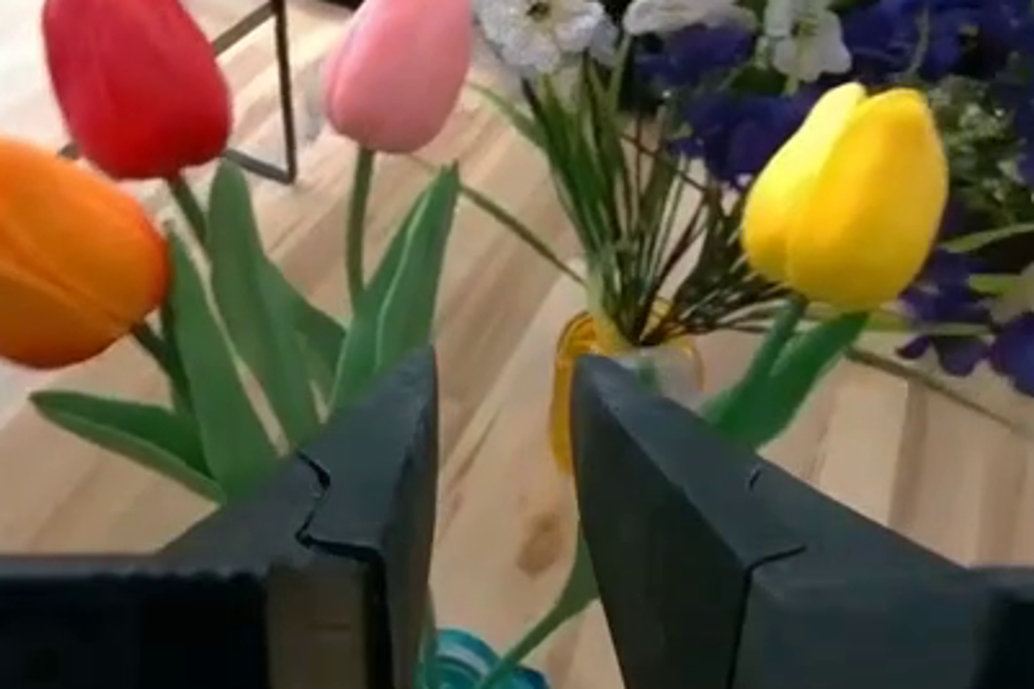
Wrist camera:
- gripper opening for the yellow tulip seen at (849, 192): 3.3 cm
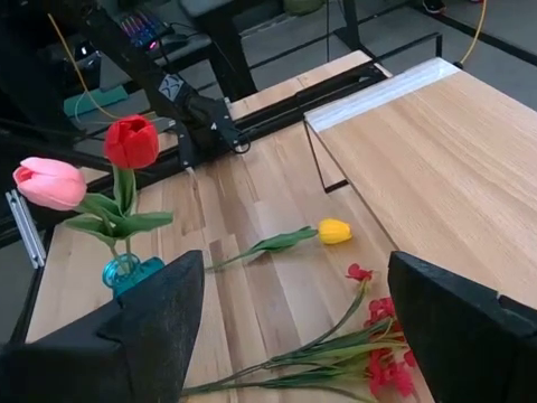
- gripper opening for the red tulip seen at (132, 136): 3.1 cm
